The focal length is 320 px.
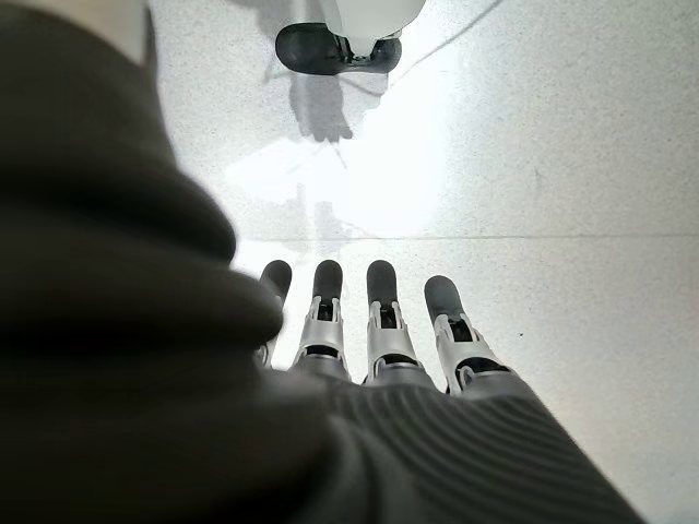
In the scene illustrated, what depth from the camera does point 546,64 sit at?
1.450 feet

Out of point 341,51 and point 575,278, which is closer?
point 341,51

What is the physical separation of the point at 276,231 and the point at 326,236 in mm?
87

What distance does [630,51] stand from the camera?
42.3cm

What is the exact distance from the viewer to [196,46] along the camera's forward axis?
1.600 ft

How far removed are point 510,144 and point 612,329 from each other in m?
0.38

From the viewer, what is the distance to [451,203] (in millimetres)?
518

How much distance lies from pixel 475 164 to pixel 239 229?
1.307 ft

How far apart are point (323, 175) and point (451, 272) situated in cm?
27.2

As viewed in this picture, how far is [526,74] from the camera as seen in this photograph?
0.45 meters

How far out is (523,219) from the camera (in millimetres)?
513

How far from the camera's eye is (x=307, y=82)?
0.49 meters

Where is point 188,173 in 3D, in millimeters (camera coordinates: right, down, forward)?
(-224, -154, 547)

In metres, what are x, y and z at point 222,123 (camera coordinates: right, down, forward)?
(-0.158, -0.225, 0.520)

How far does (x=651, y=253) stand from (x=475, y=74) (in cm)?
40.2

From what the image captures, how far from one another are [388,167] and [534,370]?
1.515ft

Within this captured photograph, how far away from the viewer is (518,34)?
1.424 ft

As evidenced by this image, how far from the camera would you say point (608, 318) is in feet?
1.81

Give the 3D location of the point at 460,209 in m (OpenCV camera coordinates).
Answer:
(0.222, -0.089, 0.520)
